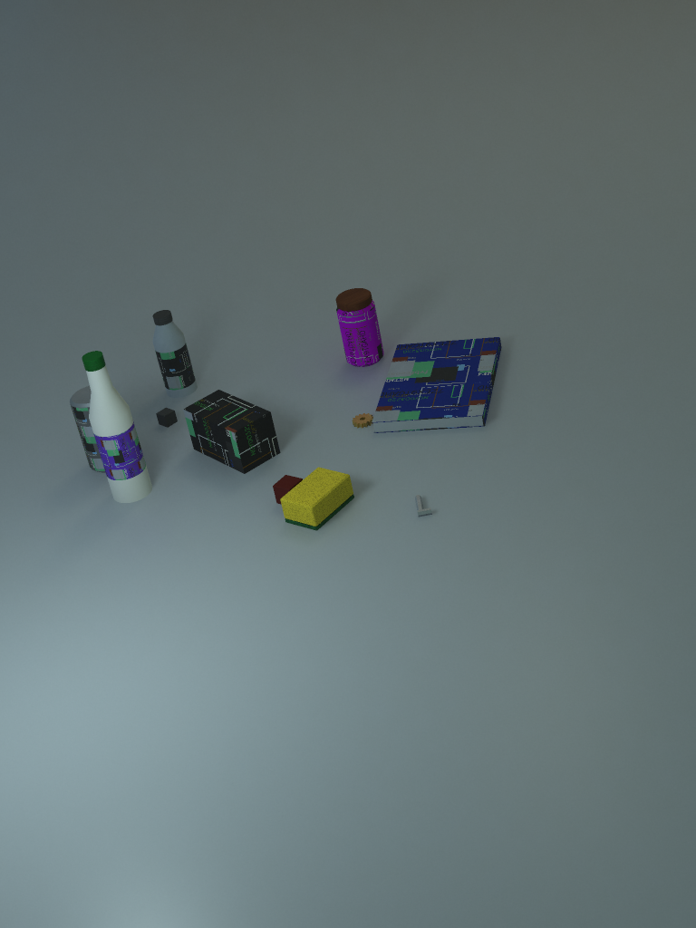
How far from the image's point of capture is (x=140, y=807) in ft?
5.598

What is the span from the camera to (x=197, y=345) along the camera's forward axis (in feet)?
8.837

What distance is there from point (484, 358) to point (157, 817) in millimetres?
1010

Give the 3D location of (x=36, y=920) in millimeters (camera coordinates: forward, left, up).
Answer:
(1590, 321, -470)

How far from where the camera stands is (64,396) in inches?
103.03

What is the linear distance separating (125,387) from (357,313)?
0.432 meters

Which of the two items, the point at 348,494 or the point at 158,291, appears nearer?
the point at 348,494

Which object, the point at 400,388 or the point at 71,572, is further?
the point at 400,388

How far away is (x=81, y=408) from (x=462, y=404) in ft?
1.872

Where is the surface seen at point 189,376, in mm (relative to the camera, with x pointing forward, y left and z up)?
(2529, 259, 143)

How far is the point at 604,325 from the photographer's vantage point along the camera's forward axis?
248.2 centimetres

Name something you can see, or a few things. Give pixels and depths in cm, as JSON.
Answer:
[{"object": "book", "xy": [439, 385], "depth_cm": 237.1}, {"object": "gear", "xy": [362, 420], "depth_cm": 234.4}]

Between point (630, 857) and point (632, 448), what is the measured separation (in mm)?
767

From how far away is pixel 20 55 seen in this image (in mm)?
4649

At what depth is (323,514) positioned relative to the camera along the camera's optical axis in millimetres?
2122

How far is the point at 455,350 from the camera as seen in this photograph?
8.075 feet

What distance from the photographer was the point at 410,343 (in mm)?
2509

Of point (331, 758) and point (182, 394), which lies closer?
point (331, 758)
